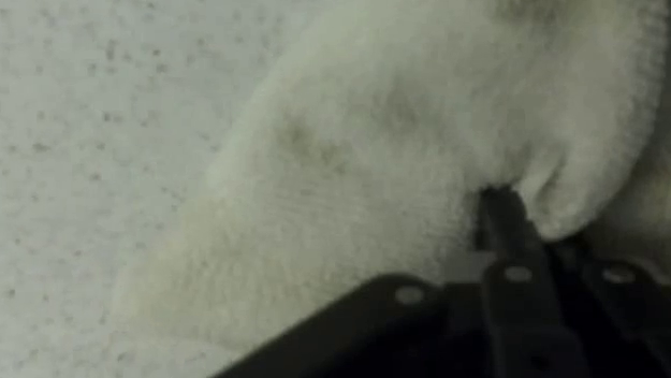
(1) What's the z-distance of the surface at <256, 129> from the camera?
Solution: The surface at <256, 129> sits about 16.5cm away.
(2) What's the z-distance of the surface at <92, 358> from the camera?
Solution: The surface at <92, 358> sits about 21.7cm away.
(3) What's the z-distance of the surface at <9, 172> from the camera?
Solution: The surface at <9, 172> sits about 19.1cm away.
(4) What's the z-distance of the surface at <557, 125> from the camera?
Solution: The surface at <557, 125> sits about 14.7cm away.
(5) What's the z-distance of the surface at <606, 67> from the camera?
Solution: The surface at <606, 67> sits about 13.9cm away.
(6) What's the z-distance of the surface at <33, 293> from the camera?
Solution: The surface at <33, 293> sits about 20.8cm away.
